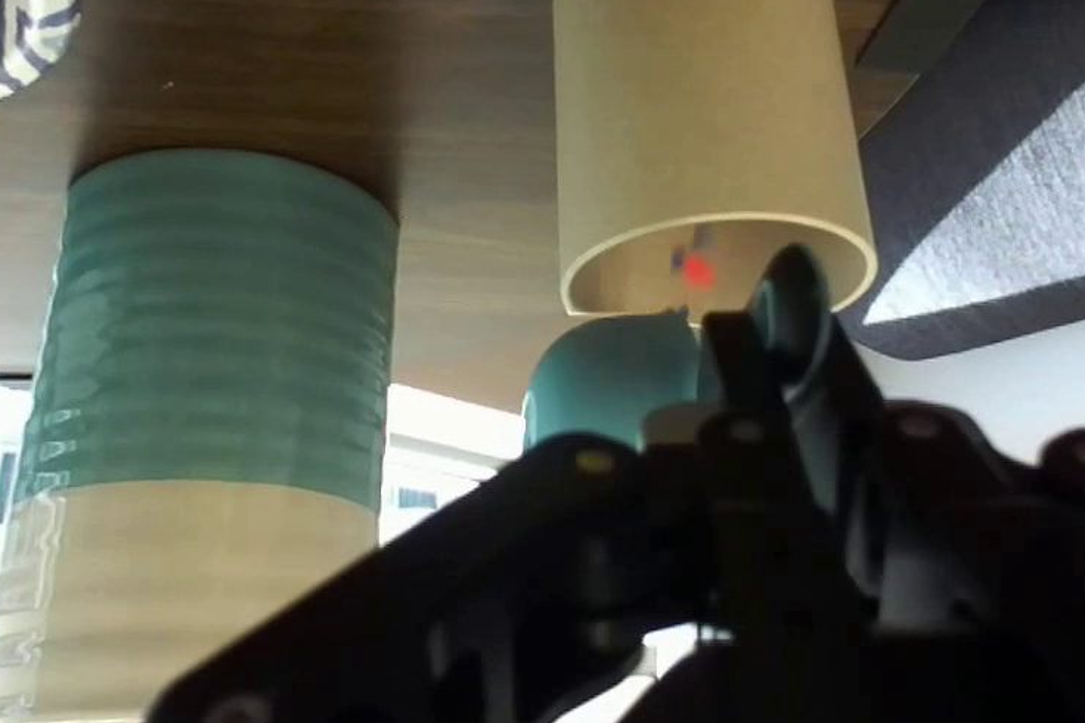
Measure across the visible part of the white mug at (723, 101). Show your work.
Actual size ≈ 7.7 cm
Opposite edges: (555, 108), (849, 96)
Size in the image = √((849 − 555)² + (108 − 96)²) = 294 px
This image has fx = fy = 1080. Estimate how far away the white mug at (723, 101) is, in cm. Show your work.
Depth = focal length × actual size ÷ size in the image = 1080 × 7.7 ÷ 294 = 28.3 cm
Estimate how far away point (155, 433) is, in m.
0.382
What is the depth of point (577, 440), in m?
0.120
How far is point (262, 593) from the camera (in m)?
0.375
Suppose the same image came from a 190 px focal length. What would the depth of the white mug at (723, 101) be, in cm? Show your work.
Depth = focal length × actual size ÷ size in the image = 190 × 7.7 ÷ 294 = 5.0 cm
